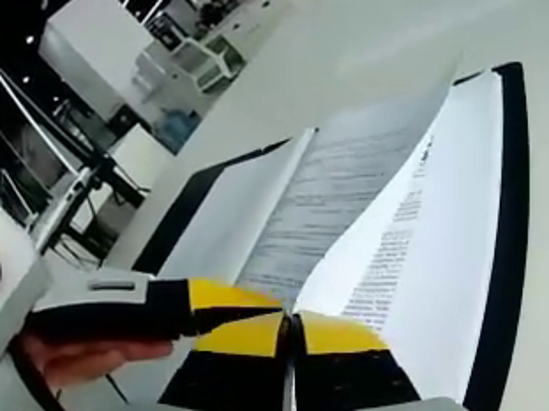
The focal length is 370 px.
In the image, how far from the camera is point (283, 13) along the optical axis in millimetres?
2420

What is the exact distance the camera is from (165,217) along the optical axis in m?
0.55

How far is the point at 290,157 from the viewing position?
1.173 ft

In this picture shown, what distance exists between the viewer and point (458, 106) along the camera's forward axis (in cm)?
23.2

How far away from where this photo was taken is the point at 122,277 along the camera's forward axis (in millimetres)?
185

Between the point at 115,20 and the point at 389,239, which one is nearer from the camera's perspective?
the point at 389,239

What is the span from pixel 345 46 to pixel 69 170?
516 mm

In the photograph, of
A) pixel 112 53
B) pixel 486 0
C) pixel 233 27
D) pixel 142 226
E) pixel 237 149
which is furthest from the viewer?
pixel 112 53

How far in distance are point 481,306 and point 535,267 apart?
31 millimetres

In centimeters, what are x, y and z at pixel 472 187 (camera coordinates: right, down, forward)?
(10.9, -0.7, 18.5)

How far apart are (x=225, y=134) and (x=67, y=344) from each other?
0.49 meters

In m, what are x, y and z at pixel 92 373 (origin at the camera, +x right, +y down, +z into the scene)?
(-0.109, 0.105, 0.191)

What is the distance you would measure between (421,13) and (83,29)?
473.8 centimetres

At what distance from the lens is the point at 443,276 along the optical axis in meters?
0.16

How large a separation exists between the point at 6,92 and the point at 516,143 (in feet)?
2.42

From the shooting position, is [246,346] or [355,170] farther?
[355,170]

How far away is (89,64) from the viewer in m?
3.87

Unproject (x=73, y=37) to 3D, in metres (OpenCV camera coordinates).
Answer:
(-2.517, -1.978, 3.768)

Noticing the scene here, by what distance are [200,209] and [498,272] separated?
1.240 feet

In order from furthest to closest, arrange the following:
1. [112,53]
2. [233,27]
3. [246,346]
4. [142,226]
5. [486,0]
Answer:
[112,53] > [233,27] > [142,226] > [486,0] > [246,346]

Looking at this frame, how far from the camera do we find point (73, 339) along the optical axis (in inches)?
6.82

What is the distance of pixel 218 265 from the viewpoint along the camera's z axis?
325 millimetres
